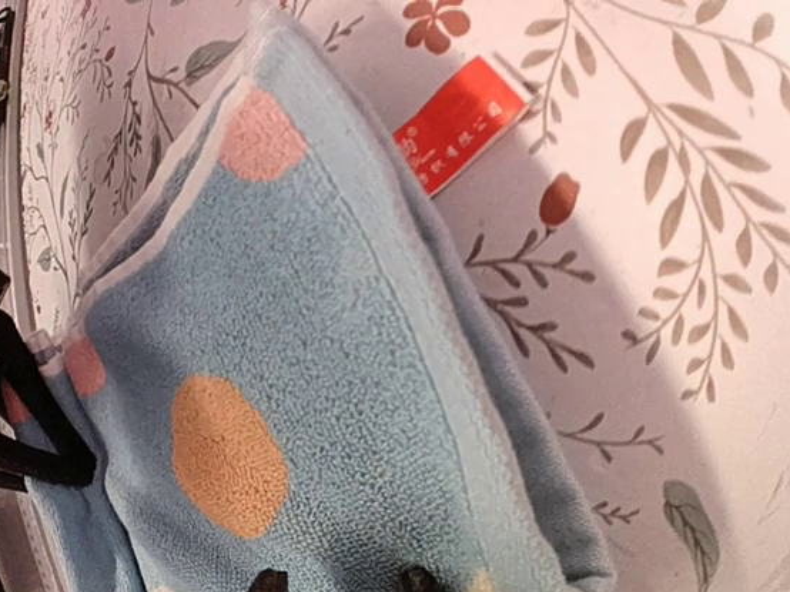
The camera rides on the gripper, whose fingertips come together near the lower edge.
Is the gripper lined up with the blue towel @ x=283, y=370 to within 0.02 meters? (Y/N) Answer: N
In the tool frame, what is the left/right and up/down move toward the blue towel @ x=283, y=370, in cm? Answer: left 1.3 centimeters, up 3.7 centimeters
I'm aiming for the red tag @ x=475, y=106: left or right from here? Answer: right
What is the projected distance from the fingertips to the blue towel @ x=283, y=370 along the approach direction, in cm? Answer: 2.9 centimeters
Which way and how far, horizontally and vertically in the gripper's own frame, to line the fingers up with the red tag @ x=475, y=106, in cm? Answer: right 2.5 centimeters, up 9.2 centimeters
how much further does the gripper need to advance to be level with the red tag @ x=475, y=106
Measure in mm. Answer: 32 millimeters
